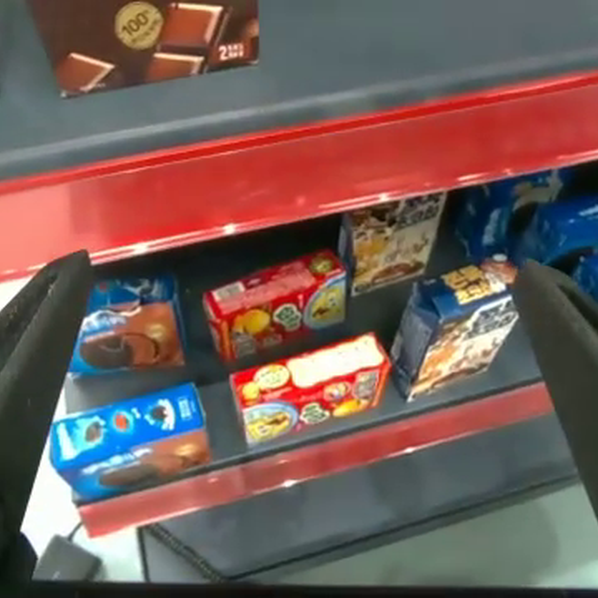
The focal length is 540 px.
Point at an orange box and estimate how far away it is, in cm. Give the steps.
Pixel: (323, 384)
Edge pixels: (241, 410), (389, 365)
Size in the image = √((389 − 241)² + (410 − 365)²) = 155 px
Real size ≈ 15.3 cm
Depth = focal length × real size ÷ size in the image = 540 × 15.3 ÷ 155 = 53.3 cm
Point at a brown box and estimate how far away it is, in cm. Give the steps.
Pixel: (120, 42)
Edge pixels: (45, 48), (258, 48)
Size in the image = 258 − 45 = 213 px
Real size ≈ 8.9 cm
Depth = focal length × real size ÷ size in the image = 540 × 8.9 ÷ 213 = 22.6 cm
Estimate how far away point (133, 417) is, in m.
0.50
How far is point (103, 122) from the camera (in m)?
0.23
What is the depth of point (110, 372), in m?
0.62
